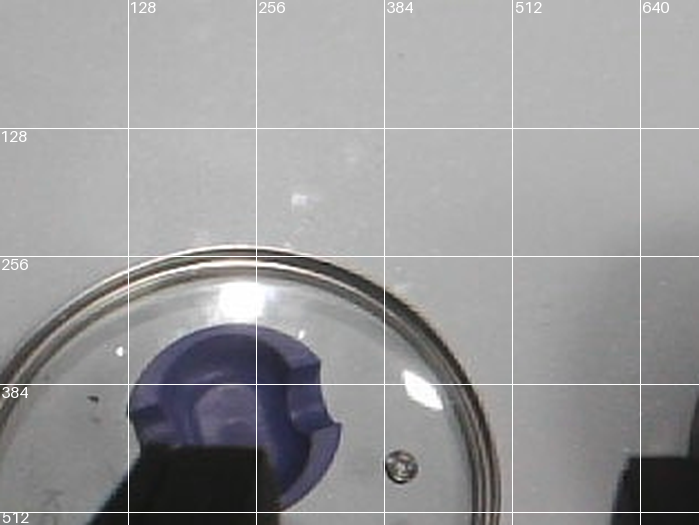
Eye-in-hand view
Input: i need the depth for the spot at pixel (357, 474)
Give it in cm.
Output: 36.6cm
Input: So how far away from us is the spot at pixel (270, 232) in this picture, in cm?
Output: 41.1cm
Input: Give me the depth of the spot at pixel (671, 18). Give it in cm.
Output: 48.3cm
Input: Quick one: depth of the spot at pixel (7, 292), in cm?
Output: 39.0cm
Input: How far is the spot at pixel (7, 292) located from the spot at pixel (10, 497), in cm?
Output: 7.4cm
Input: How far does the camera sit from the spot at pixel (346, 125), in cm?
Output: 43.8cm
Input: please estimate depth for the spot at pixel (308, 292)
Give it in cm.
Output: 39.9cm
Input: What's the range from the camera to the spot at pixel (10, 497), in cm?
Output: 35.4cm
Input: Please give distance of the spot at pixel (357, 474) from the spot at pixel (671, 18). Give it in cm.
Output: 25.7cm
